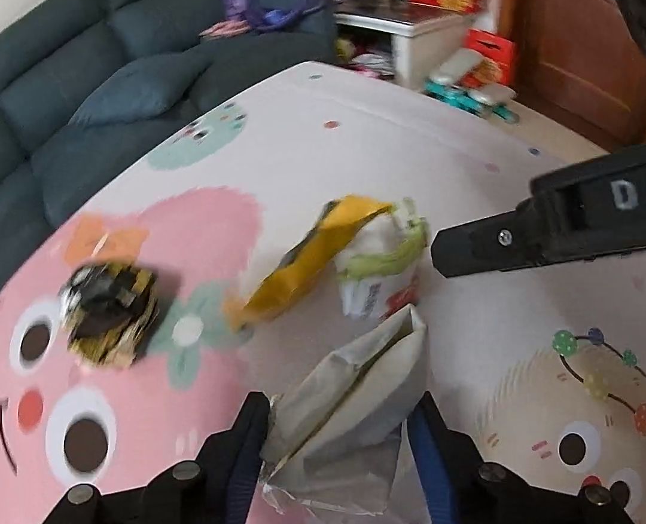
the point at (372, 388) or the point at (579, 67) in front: The point at (372, 388)
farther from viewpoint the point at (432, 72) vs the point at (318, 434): The point at (432, 72)
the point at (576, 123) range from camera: 144.1 centimeters
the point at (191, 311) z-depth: 22.3 centimeters
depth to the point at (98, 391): 19.6 centimeters
